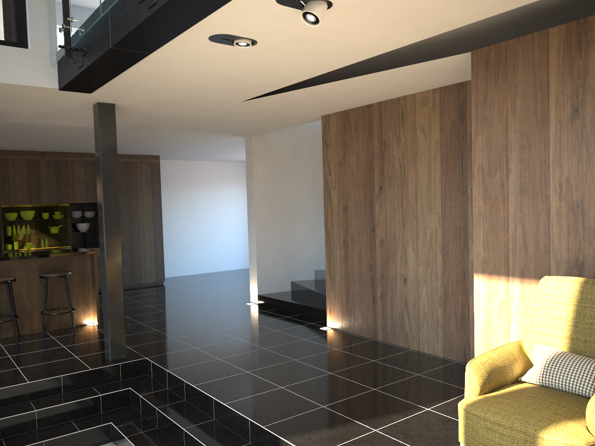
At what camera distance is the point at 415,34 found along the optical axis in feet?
11.3

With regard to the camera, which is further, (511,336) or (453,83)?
(453,83)

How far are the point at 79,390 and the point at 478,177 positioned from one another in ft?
13.8

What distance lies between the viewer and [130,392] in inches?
201

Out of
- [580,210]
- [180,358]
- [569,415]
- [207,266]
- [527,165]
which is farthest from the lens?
[207,266]

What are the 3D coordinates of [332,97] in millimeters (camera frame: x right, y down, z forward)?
(363, -1312, 5434)

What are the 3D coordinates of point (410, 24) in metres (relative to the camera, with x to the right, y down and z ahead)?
(0.71, -1.25, 3.27)

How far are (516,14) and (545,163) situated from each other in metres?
1.36

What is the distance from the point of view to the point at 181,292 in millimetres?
9643

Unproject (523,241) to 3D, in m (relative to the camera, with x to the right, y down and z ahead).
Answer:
(1.58, 0.13, 3.61)

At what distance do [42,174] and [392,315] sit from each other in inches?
279

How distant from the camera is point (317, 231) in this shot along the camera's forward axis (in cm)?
866

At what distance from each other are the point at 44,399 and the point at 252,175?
178 inches

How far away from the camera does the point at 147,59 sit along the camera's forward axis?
3859mm

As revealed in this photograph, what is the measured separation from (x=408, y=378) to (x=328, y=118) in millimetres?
3311

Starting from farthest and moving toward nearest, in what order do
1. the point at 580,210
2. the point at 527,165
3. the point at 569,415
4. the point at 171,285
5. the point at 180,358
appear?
1. the point at 171,285
2. the point at 180,358
3. the point at 527,165
4. the point at 580,210
5. the point at 569,415

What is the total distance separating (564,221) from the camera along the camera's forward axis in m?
3.38

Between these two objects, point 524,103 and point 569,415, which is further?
point 524,103

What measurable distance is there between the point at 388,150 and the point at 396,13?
8.74 ft

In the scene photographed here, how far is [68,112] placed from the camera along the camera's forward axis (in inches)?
229

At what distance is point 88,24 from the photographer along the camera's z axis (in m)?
3.67

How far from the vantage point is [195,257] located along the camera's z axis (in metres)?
12.3

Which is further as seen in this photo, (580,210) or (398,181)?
(398,181)
